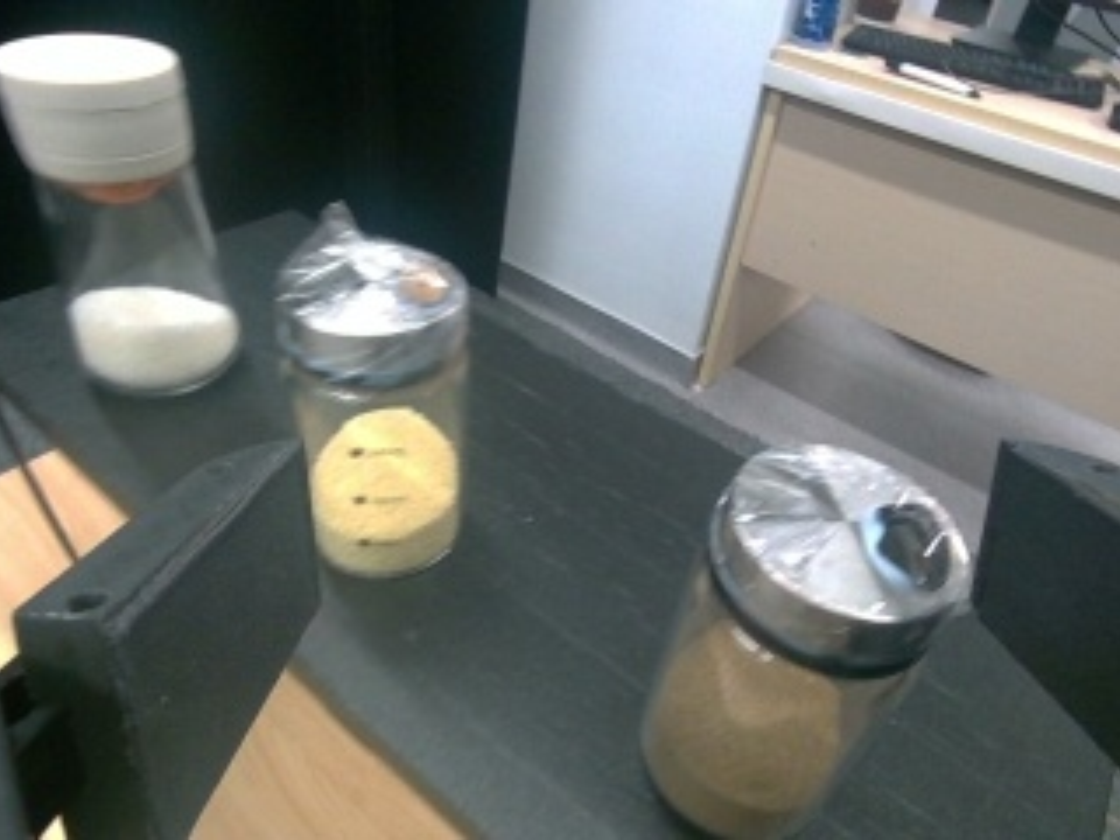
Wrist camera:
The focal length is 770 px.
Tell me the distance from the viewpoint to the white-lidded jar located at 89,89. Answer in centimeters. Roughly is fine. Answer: 26 centimeters
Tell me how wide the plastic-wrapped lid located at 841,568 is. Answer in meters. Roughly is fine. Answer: 0.05 meters
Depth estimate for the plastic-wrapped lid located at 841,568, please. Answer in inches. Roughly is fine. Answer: 7 inches
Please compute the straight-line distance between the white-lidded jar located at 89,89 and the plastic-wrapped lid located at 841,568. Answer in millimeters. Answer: 287 millimeters
